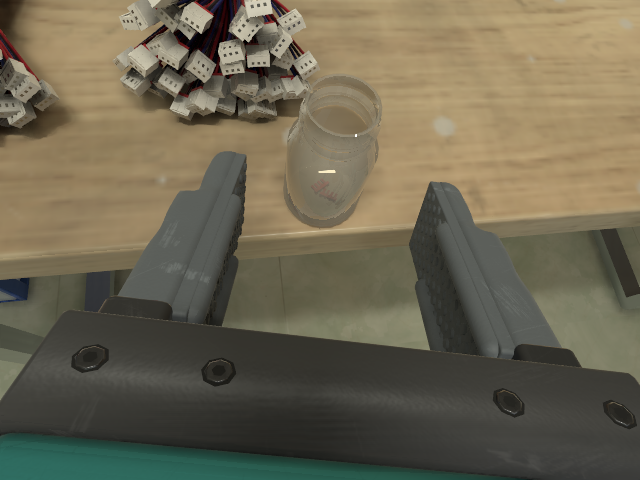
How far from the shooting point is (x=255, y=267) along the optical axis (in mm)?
1026

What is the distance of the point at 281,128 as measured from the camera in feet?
0.746

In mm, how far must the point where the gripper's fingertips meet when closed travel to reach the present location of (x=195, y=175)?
91

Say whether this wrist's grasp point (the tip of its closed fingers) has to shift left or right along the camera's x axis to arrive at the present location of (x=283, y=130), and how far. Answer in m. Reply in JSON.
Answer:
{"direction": "left", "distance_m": 0.024}

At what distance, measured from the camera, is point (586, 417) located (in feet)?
0.208

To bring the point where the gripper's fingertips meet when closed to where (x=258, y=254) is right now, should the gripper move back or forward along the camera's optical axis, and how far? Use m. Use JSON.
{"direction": "forward", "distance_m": 0.069}

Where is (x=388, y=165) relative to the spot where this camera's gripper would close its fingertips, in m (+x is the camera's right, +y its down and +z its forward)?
(0.032, -0.026, 0.074)

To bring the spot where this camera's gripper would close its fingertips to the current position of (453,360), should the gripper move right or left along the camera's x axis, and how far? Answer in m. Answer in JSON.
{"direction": "right", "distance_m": 0.017}

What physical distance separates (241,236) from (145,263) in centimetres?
11.3

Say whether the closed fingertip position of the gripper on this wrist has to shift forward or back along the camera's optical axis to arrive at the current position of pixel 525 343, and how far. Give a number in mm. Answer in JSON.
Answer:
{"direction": "back", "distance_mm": 65}

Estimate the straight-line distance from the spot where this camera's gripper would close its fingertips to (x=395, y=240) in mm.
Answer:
86

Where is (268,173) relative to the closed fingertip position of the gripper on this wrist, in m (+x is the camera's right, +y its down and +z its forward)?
(-0.031, -0.020, 0.064)

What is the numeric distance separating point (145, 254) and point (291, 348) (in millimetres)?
46

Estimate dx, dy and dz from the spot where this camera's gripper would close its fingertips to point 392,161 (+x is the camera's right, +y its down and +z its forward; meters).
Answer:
(0.034, -0.029, 0.075)

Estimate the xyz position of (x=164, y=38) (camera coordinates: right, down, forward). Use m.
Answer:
(-0.068, -0.088, 0.184)

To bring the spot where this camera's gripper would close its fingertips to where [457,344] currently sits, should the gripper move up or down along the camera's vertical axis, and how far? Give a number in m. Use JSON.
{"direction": "down", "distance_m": 0.040}

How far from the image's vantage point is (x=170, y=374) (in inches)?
2.32

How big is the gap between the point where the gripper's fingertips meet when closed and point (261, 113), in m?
0.089

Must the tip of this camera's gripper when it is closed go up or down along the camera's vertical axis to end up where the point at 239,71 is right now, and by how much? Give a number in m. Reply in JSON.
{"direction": "up", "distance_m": 0.060}
